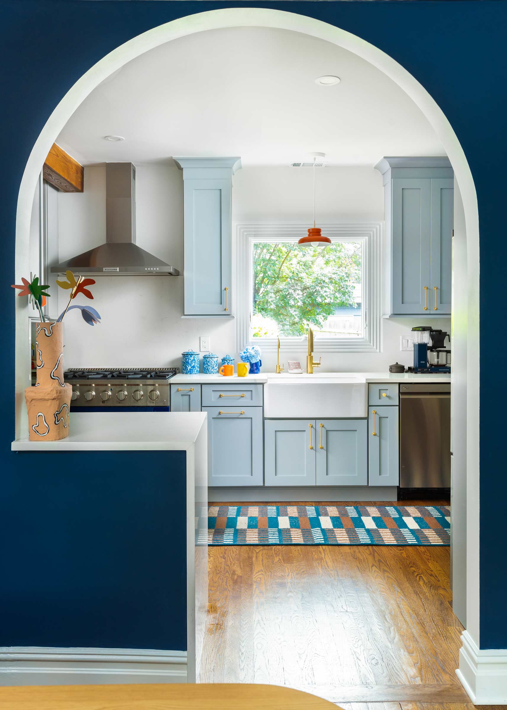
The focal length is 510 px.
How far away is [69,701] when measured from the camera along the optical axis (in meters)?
0.81

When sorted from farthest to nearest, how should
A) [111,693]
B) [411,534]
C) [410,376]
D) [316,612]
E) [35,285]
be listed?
1. [410,376]
2. [411,534]
3. [316,612]
4. [35,285]
5. [111,693]

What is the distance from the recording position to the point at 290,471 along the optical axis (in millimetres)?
3812

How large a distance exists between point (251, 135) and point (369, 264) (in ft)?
4.94

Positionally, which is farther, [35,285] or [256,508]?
[256,508]

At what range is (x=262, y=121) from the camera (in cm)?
327

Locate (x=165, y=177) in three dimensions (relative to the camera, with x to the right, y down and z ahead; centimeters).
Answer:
(-73, -147, 424)

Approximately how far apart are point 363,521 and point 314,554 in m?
0.64

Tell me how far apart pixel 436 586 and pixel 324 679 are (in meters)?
0.96

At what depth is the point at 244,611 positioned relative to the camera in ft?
7.77

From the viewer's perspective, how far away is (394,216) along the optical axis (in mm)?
4023

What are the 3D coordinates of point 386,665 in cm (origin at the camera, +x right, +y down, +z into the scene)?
(51, 120, 197)

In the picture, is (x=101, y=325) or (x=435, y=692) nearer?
(x=435, y=692)

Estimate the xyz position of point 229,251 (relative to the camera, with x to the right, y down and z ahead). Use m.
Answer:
(-0.18, -0.81, 4.00)

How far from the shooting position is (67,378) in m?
3.79

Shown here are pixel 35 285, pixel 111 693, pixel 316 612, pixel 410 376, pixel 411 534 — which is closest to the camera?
pixel 111 693

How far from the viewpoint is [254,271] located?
14.5 ft

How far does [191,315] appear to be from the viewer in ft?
13.3

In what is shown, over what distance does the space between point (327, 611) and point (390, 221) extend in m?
2.92

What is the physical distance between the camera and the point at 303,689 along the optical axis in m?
1.85

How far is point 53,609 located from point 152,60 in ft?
7.95

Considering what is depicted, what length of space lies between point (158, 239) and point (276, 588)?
2.88 metres

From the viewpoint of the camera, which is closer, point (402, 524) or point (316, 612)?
point (316, 612)
